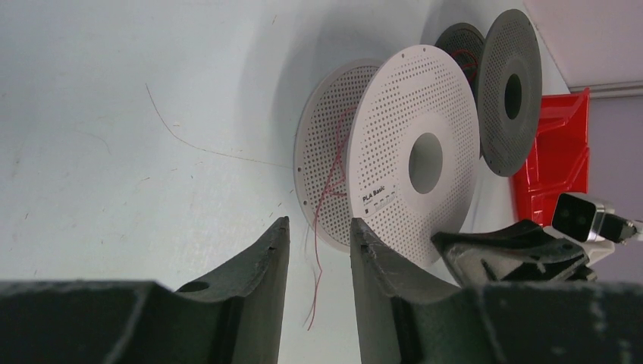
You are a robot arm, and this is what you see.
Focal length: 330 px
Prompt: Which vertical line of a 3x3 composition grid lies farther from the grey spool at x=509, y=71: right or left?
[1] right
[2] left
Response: 2

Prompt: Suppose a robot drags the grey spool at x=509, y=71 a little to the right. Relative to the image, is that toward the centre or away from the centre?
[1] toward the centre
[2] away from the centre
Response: 2

